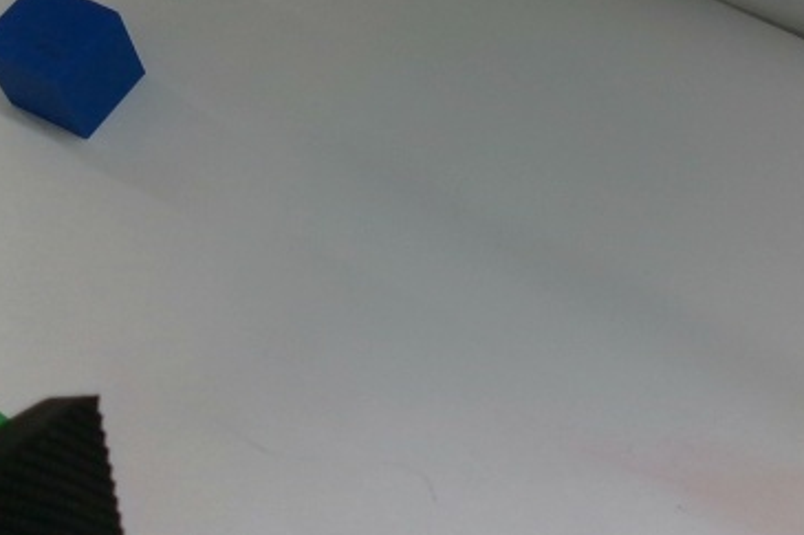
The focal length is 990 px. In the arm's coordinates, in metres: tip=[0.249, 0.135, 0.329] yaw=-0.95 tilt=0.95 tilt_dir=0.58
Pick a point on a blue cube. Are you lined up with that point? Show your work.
Blue cube: at (60, 56)
Going straight down, the gripper lands: below the picture
Gap right in the picture ≈ -0.206 m
Gap up in the picture ≈ 0.286 m
Picture right, in the arm's axes = (cos(yaw), sin(yaw)) = (cos(-0.95), sin(-0.95)) = (0.582, -0.813)
Picture up, in the arm's axes = (-sin(yaw), cos(yaw)) = (0.813, 0.582)
Move = gap right × picture right + gap up × picture up = -0.206 × (0.582, -0.813) + 0.286 × (0.813, 0.582) = (0.113, 0.334) m
Target = tip + move = (0.249, 0.135) + (0.113, 0.334) = (0.362, 0.469) m
Distance to move = √(0.113² + 0.334²) = 0.353 m
Lined up (within 0.02 m)? 0.353 ≥ 0.02, so no
